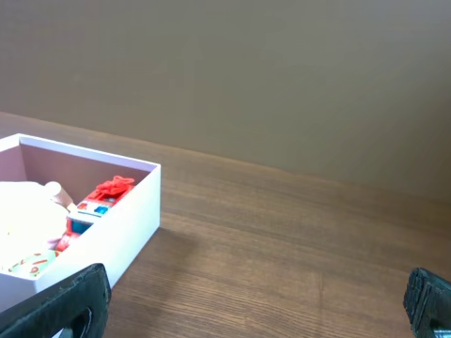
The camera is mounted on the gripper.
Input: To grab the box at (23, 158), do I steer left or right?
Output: left
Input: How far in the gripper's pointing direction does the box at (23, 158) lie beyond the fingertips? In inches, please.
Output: 11.1
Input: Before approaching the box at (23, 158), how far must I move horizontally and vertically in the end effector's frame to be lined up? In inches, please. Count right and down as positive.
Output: (-12.1, 3.0)
